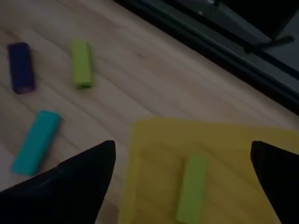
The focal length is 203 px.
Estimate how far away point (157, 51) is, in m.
0.32
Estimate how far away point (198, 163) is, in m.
0.23
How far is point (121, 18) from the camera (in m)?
0.34
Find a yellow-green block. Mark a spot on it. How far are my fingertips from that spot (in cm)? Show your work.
Where the fingertips would meet: pixel (185, 147), depth ~ 10.9 cm
Yellow-green block: pixel (192, 187), depth ~ 22.7 cm
Ahead = object depth - fingertip depth = 22.7 - 10.9 = 11.8 cm
Right of the fingertips ~ 1.9 cm
Down from the fingertips ~ 6.6 cm
Straight-line distance = sqrt(ahead**2 + right**2 + down**2) = sqrt(11.8**2 + 1.9**2 + 6.6**2) = 13.7 cm
